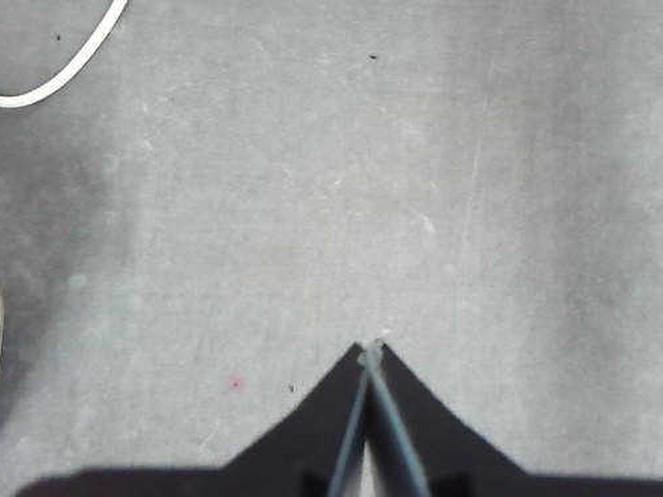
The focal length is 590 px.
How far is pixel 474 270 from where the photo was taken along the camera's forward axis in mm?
432

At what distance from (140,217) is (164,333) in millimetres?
81

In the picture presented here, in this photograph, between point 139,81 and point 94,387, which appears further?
point 139,81

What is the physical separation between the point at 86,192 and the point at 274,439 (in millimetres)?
373

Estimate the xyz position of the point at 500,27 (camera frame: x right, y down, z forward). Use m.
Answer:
(0.134, -0.176, 0.464)

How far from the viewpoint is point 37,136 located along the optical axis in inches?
16.66

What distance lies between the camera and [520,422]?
418 mm

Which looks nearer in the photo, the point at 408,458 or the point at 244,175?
the point at 408,458

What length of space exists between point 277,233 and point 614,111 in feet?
0.930

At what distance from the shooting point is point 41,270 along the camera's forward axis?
410 millimetres

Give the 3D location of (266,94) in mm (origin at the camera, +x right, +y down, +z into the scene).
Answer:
(-47, -113, 441)

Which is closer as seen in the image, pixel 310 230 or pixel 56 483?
pixel 56 483

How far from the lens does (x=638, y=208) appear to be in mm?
449

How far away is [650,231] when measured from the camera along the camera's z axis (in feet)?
1.468

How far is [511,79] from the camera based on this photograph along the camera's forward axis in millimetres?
458

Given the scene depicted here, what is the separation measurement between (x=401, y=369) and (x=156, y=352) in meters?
0.324

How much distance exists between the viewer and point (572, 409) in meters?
0.422
